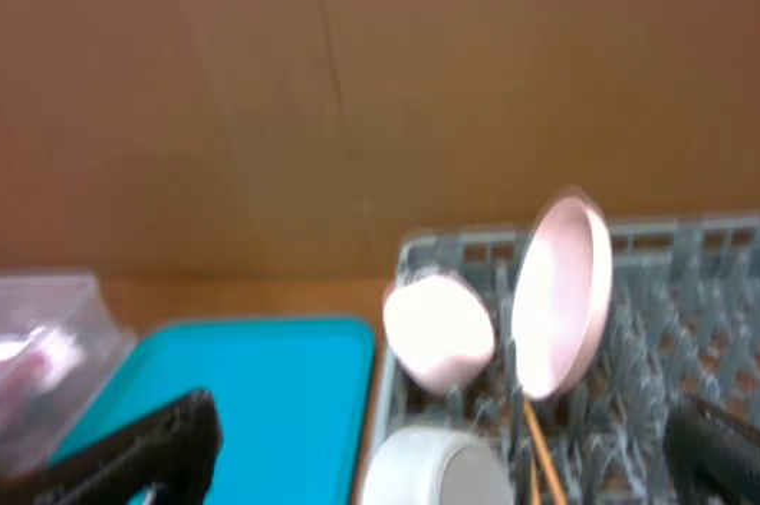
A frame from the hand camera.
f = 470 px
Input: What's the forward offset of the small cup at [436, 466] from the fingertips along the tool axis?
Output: 13.7 cm
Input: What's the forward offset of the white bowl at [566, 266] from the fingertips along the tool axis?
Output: 34.1 cm
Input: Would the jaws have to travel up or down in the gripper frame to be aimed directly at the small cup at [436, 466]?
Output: down
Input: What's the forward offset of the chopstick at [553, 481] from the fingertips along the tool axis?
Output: 18.6 cm
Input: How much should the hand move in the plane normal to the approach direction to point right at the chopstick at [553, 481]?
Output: right by 8.9 cm and down by 25.3 cm
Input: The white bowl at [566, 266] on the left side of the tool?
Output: no
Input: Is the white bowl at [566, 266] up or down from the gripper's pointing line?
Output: down
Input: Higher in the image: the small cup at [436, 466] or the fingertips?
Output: the fingertips
